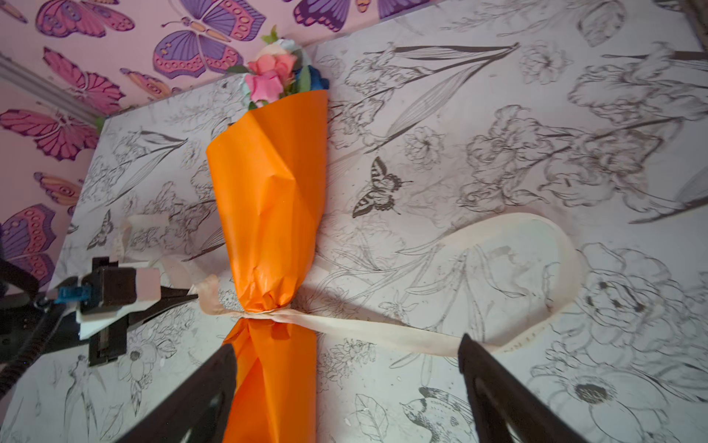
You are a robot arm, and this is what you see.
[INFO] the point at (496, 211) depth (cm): 29.4
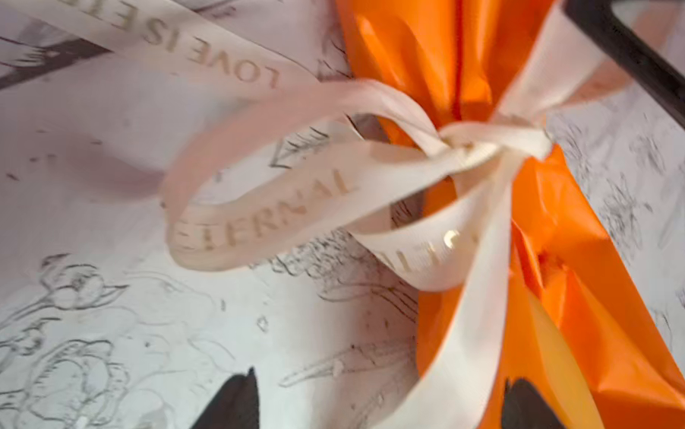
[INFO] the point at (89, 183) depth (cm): 17.4
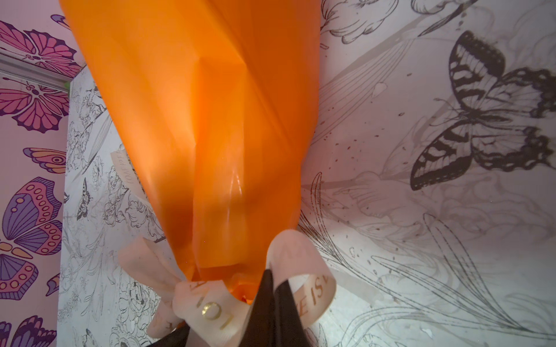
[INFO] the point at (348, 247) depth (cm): 14.2
